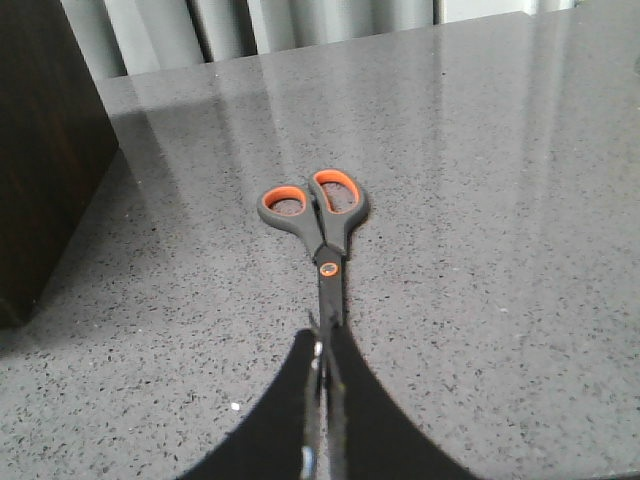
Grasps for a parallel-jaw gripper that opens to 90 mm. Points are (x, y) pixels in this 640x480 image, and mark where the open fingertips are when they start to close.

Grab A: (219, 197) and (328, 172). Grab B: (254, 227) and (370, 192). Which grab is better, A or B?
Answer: B

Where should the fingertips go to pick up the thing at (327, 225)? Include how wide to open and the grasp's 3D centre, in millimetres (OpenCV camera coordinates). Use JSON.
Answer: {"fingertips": [[270, 235], [369, 188]], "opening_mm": 85, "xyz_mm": [-1, -14, 351]}

